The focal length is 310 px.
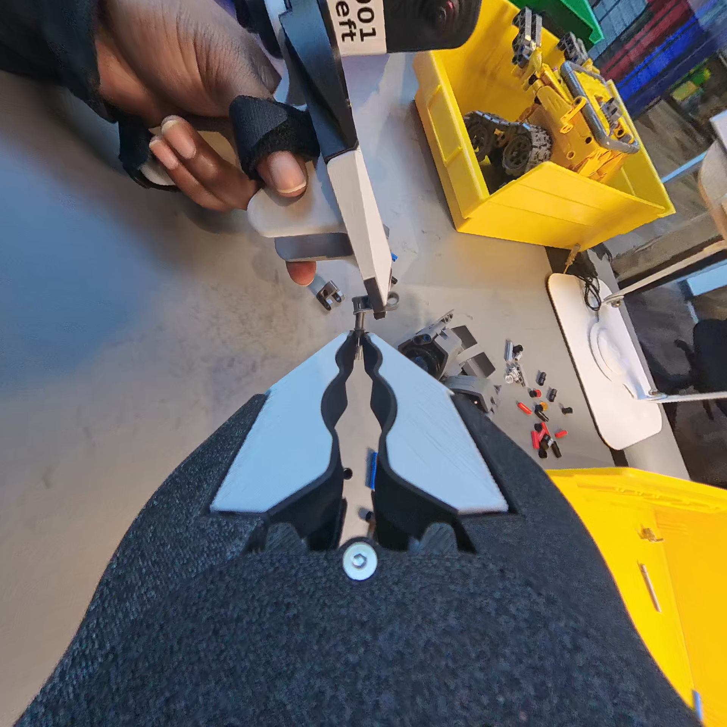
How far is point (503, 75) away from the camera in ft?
1.208

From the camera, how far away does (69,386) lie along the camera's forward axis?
15.1 centimetres

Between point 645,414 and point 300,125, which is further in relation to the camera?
point 645,414

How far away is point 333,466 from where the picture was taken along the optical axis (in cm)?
7.2

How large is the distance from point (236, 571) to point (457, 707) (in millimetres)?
36

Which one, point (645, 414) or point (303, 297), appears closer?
point (303, 297)

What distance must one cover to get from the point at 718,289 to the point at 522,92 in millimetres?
3852

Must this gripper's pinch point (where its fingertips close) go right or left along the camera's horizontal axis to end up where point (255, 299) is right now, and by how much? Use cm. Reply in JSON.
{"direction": "left", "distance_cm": 7.4}

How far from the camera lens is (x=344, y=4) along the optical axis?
0.156m

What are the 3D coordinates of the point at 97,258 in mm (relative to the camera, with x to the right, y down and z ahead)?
(-150, -59, 172)

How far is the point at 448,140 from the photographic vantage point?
0.306 metres

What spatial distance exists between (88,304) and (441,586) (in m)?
0.209

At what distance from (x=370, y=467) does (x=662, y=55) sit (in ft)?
17.392

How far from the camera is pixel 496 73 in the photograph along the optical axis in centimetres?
36.5

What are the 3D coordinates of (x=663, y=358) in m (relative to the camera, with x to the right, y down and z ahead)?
(2.060, -0.035, 2.097)

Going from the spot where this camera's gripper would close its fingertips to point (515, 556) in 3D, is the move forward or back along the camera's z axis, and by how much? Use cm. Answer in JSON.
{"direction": "back", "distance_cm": 9.7}

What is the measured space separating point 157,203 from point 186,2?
10.2cm

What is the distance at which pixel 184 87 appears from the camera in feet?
0.467

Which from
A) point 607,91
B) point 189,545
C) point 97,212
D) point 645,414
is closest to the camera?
point 189,545

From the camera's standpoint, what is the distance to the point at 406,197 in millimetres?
313

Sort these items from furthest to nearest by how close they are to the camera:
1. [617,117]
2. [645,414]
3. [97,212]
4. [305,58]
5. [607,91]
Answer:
[645,414], [607,91], [617,117], [97,212], [305,58]

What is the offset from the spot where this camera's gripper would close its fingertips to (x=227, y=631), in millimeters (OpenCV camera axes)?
(-20, 53, -109)

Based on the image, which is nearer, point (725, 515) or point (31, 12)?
point (31, 12)

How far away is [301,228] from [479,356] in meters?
0.182

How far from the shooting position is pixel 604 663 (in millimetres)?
41

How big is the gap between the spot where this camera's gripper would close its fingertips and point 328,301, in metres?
0.083

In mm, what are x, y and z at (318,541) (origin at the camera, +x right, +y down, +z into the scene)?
(-27, 106, 182)
